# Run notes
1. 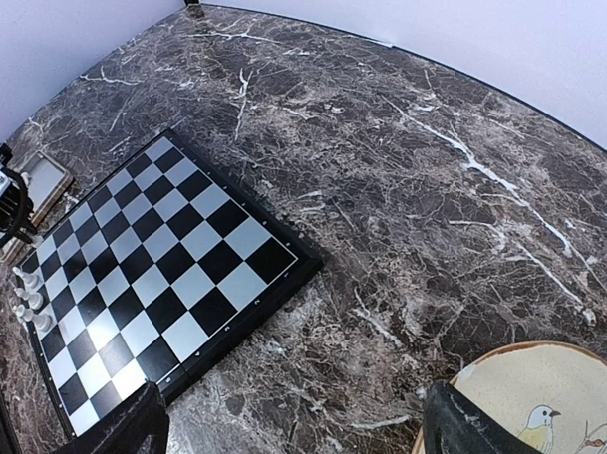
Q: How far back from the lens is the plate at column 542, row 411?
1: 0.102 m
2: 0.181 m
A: 2
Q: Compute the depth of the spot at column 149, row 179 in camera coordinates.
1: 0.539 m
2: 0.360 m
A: 2
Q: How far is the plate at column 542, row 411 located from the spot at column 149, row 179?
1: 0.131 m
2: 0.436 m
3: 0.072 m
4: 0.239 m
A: 2
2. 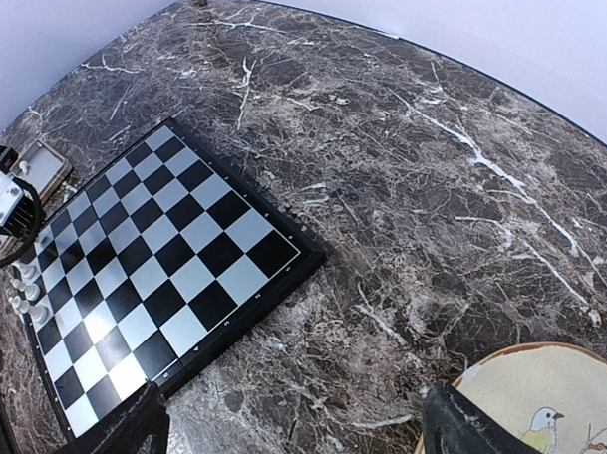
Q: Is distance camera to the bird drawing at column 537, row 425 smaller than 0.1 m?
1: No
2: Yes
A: 1
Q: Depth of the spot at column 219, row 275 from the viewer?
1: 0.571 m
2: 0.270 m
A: 2
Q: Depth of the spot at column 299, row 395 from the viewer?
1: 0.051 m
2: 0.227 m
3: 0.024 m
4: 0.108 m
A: 2
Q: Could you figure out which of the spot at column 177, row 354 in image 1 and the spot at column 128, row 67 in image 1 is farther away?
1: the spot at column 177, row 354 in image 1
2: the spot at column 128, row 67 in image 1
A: 2
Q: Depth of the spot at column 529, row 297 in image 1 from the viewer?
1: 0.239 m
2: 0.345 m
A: 1
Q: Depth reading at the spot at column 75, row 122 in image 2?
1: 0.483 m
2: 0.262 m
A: 1
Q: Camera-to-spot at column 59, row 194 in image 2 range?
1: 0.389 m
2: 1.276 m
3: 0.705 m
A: 1
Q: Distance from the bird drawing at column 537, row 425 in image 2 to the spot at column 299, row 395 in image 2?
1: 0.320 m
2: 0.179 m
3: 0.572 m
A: 2
